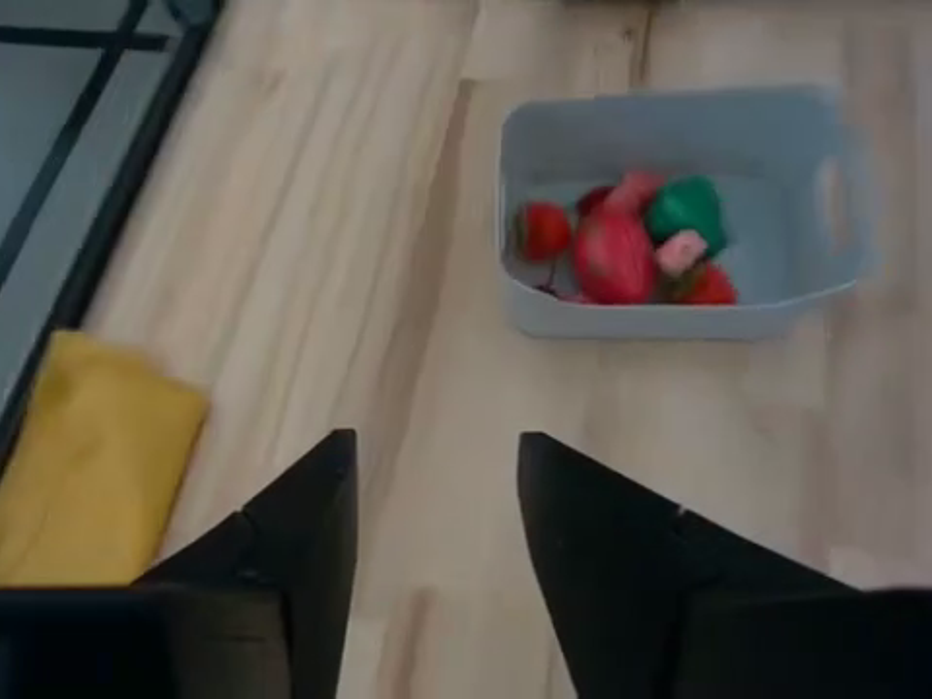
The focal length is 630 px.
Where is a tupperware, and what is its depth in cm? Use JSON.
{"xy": [668, 319], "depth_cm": 37.6}
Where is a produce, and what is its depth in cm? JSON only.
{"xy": [622, 245], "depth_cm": 39.9}
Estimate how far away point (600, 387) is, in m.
0.407
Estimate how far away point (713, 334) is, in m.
0.395
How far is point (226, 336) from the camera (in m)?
0.471
